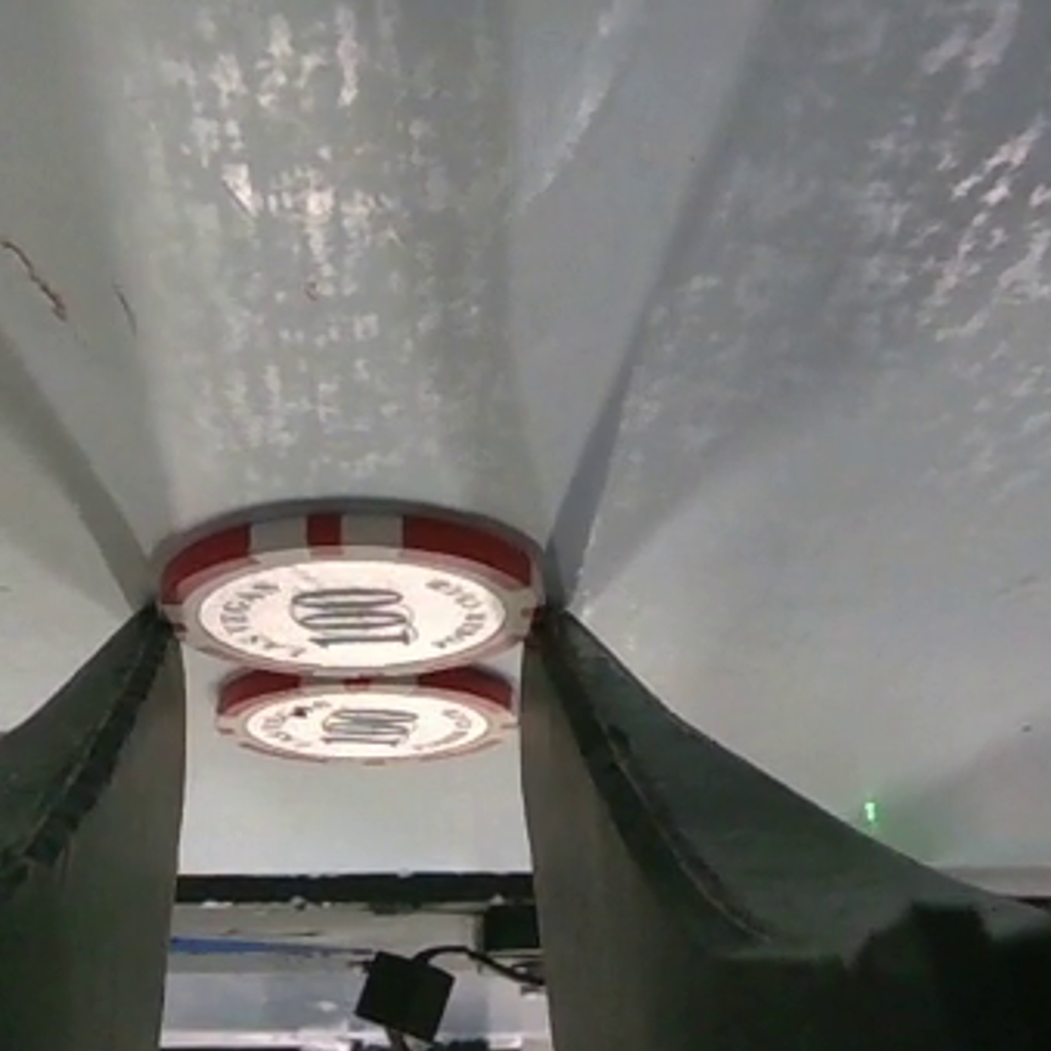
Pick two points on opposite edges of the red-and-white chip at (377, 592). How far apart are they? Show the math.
True span ≈ 3.7 cm
Endpoints: (162, 592), (537, 592)
Span in pixels = 537 - 162 = 375 px
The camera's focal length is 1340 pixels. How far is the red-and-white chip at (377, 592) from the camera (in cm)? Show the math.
Depth = focal length × true span / span in pixels = 1340 × 3.7 / 375 = 13.2 cm
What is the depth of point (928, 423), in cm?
10.7
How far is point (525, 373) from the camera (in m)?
0.100
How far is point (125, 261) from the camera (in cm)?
8.7
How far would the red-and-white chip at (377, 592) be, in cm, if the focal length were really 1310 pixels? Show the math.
Depth = focal length × true span / span in pixels = 1310 × 3.7 / 375 = 12.9 cm
